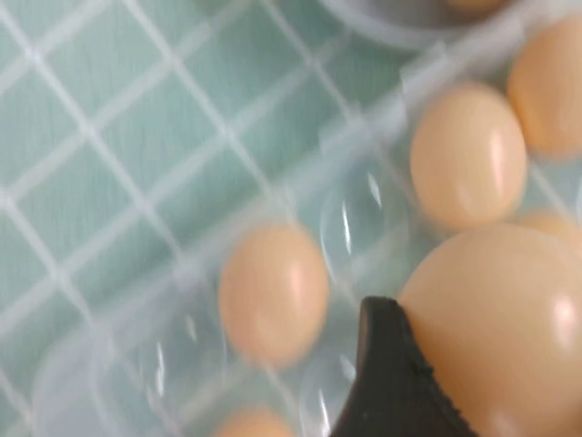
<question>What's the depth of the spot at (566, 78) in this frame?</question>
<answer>Around 20.7 cm.</answer>
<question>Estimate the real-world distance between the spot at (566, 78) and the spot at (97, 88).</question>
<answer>Around 20.3 cm.</answer>
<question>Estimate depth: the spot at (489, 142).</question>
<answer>Around 20.7 cm.</answer>
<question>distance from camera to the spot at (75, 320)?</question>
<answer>Around 26.1 cm.</answer>
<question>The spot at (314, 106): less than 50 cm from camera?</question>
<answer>Yep.</answer>
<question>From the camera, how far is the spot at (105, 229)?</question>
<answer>Around 26.2 cm.</answer>
